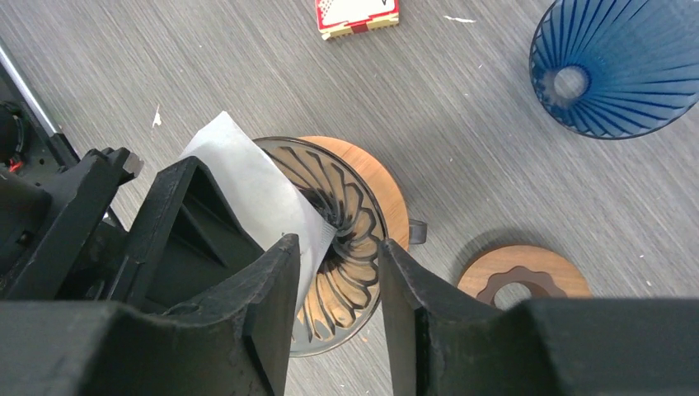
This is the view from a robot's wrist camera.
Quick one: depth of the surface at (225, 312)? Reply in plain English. Its depth is about 7.3 cm.
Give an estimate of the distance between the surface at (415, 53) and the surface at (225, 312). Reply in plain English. Approximately 28.1 cm.
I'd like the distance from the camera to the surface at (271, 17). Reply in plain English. The depth is 32.0 cm.
